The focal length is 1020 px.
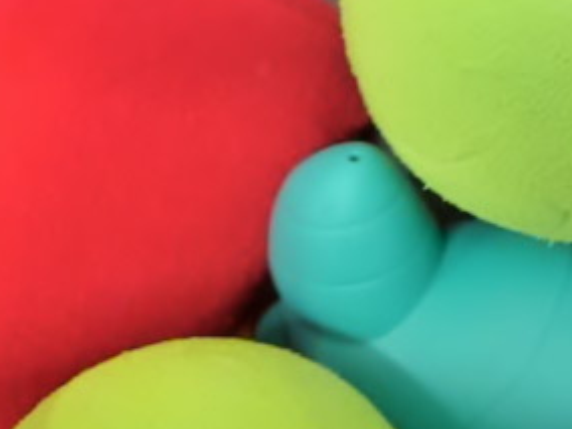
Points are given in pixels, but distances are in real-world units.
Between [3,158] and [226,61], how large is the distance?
27mm

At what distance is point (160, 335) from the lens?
13.6cm

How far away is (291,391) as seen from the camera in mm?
115

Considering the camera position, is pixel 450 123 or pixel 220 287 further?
pixel 220 287

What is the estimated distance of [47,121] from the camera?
0.376 feet

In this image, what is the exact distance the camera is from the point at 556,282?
12.8 cm

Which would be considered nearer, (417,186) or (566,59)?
(566,59)

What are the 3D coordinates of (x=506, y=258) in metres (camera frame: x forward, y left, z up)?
(0.132, -0.027, -0.005)

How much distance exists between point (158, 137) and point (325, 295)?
29mm

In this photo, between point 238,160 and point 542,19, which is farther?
point 238,160

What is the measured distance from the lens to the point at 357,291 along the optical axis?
13.2cm

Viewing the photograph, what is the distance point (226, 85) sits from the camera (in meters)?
0.124

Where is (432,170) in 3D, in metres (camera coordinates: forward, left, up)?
(0.122, -0.016, 0.005)

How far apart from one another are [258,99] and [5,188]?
31 millimetres

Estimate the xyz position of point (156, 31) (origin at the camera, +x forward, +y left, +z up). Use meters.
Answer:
(0.117, 0.014, 0.020)

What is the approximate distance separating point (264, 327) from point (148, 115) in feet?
0.130

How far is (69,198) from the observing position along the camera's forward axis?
0.393 feet

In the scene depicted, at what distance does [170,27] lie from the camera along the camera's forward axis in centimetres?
11.8

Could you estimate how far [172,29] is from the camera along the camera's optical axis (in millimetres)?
118

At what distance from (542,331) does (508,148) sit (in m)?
0.026
